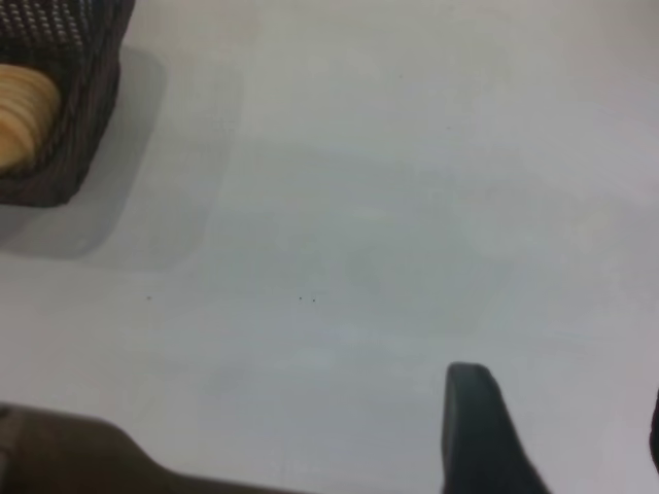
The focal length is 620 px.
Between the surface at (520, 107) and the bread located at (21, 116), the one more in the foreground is the bread located at (21, 116).
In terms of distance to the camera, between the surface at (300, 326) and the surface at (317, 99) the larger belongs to the surface at (317, 99).
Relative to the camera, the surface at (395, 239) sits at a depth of nineteen inches.
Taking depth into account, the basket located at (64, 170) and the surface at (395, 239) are nine inches apart.
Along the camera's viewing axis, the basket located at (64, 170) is sixteen inches out.
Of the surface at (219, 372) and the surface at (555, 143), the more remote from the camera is the surface at (555, 143).
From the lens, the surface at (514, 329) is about eighteen inches away.
